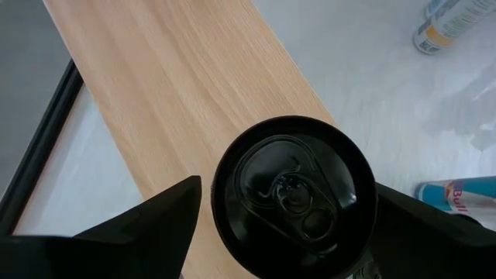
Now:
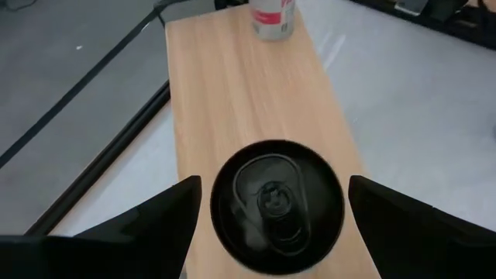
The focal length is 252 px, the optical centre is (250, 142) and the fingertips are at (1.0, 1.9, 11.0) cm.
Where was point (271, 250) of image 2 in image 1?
[304, 252]
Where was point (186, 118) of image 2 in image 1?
[116, 105]
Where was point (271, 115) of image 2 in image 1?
[218, 80]
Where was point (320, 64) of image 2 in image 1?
[253, 6]
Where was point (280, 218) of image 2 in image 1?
[304, 215]
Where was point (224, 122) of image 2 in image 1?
[167, 102]
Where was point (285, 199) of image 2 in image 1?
[305, 191]
